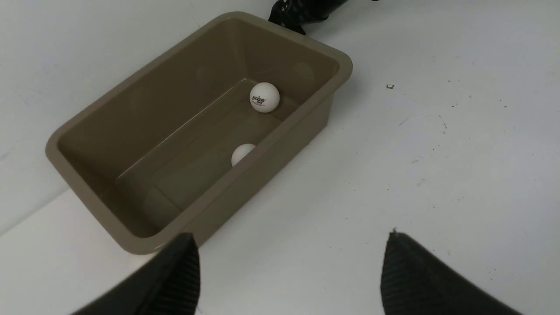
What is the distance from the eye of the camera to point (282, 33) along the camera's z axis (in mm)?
477

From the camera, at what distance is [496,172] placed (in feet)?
1.44

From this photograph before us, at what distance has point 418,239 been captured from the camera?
40.2 centimetres

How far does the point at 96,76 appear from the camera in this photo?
18.41 inches

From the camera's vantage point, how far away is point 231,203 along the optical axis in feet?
1.34

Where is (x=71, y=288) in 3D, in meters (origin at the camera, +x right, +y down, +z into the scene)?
(-0.225, 0.134, 0.424)

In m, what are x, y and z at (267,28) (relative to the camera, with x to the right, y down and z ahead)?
(-0.017, -0.165, 0.488)

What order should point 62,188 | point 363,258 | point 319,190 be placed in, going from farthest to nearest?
point 62,188, point 319,190, point 363,258

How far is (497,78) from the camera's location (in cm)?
53.0

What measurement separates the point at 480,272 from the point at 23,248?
0.50 metres

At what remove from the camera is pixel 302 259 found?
0.41 m

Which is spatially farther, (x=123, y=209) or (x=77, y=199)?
(x=77, y=199)

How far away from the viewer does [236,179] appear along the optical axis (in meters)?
0.35

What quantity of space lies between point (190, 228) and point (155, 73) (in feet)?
0.73

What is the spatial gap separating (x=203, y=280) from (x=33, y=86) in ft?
0.90

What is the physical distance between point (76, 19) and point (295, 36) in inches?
9.38

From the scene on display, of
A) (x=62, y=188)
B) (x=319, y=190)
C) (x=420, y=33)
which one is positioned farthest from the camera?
(x=420, y=33)

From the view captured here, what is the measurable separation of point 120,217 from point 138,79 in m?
0.18

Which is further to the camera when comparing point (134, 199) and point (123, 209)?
point (134, 199)

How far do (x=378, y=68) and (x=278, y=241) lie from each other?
306mm

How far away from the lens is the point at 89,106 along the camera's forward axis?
44.8 cm

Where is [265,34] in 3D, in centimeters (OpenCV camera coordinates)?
(-2.0, -16.0, 49.3)
